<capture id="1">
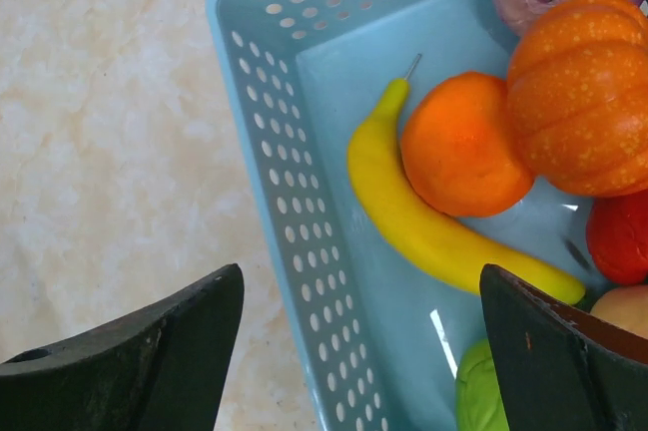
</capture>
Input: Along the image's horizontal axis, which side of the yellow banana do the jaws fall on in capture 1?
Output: Left.
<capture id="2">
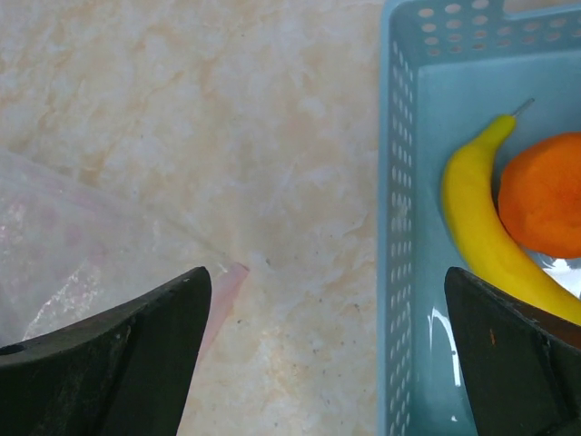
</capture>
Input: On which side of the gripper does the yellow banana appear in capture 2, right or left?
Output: Right.
